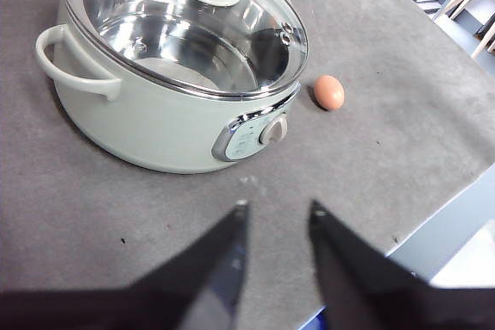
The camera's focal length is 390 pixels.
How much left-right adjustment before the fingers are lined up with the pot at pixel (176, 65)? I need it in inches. Left by 5.2 inches
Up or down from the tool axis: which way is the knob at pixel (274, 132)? Down
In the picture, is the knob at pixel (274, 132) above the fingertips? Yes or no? Yes
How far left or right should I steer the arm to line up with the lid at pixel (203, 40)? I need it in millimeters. Left by 97 millimeters
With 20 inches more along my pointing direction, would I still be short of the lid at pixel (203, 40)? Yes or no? No
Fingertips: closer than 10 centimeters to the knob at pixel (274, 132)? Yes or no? No
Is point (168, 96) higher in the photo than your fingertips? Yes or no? Yes
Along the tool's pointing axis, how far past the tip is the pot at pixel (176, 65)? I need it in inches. 15.3 inches
